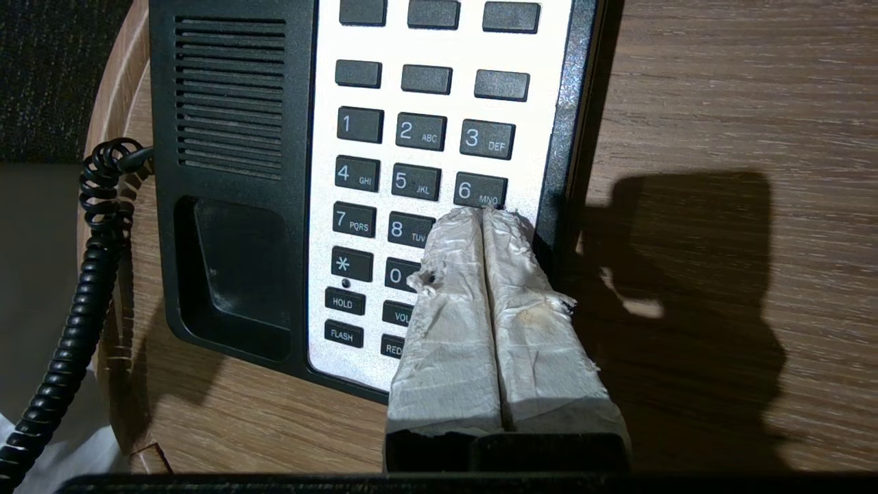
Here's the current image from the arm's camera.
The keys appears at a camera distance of 13 centimetres.
